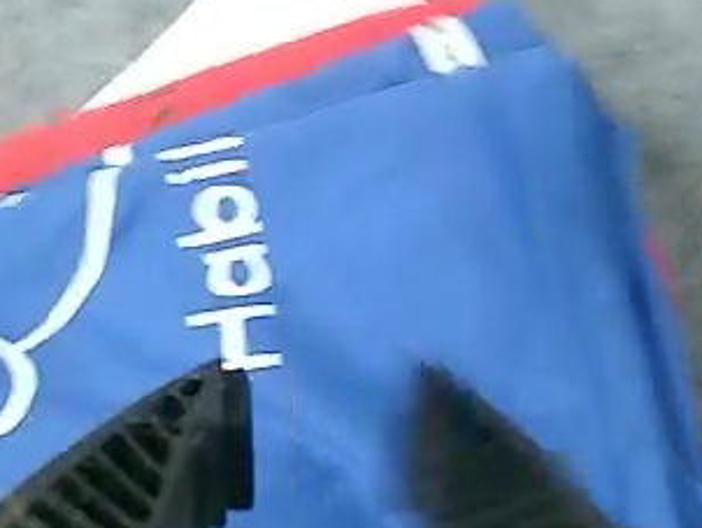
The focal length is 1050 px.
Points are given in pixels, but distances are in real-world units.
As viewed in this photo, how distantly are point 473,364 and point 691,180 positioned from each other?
10.2 cm

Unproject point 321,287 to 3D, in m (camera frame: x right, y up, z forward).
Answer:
(-0.007, -0.005, 0.248)

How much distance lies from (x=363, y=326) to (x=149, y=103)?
0.300 ft

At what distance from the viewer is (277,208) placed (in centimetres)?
25.4

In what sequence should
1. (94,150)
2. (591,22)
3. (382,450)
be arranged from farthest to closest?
(591,22)
(94,150)
(382,450)

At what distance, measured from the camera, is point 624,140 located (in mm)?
247

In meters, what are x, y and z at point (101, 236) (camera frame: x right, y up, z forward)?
(-0.062, 0.007, 0.260)

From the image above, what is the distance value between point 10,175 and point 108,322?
0.059 m

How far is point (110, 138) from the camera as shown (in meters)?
0.282

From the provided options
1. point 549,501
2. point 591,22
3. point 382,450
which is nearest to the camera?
point 549,501

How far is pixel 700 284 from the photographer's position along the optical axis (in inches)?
11.43

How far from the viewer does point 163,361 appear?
250 millimetres

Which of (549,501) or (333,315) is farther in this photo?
(333,315)

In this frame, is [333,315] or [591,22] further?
[591,22]

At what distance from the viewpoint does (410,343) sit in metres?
0.241

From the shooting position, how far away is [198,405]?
4.95 inches

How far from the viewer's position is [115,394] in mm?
250

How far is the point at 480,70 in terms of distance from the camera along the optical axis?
24.8 centimetres

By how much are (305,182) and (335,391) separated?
5.1 centimetres

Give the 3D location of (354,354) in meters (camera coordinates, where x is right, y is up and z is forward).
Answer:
(0.001, -0.021, 0.243)

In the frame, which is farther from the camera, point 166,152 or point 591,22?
point 591,22
